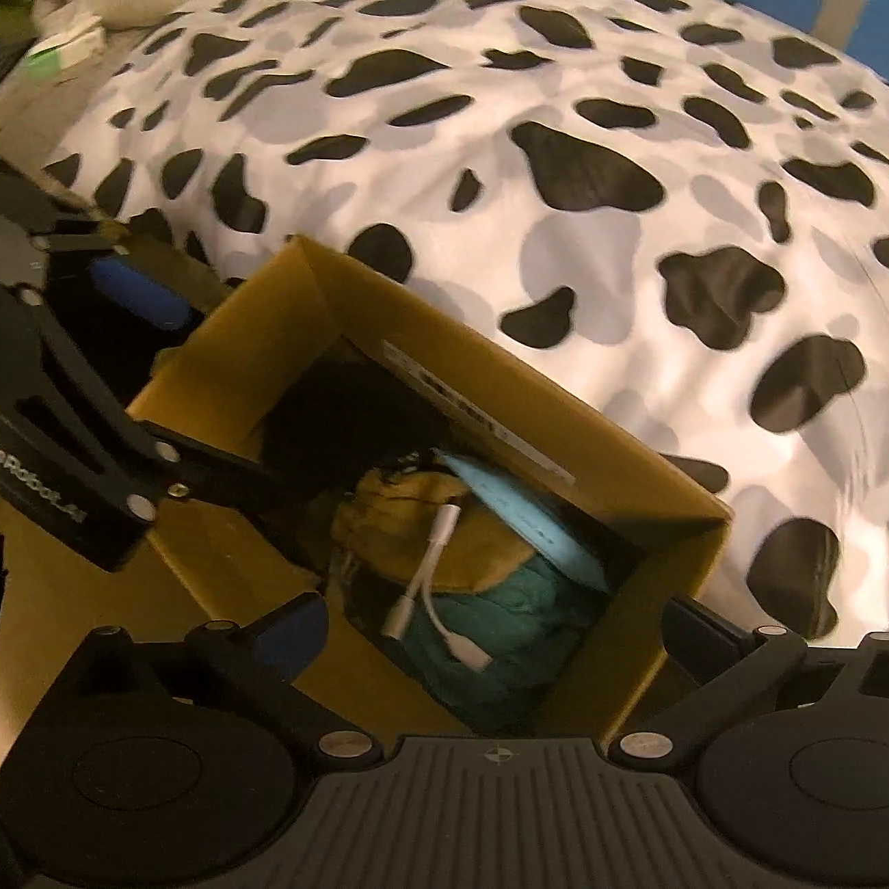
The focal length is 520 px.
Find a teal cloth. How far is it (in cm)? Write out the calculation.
Position in the image: (529, 621)
Endpoints: (438, 594), (557, 675)
Size in the image = sqrt((557 - 438)^2 + (675 - 594)^2) = 144 px
Actual size: about 7.2 cm
Depth = focal length * actual size / size in the image = 520 * 7.2 / 144 = 26.0 cm
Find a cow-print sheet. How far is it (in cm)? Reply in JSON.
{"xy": [684, 208], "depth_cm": 25.8}
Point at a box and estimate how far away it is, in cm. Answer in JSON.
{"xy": [312, 301], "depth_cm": 27.6}
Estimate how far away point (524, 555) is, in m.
0.263
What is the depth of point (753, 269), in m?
0.241
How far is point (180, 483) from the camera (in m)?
0.124
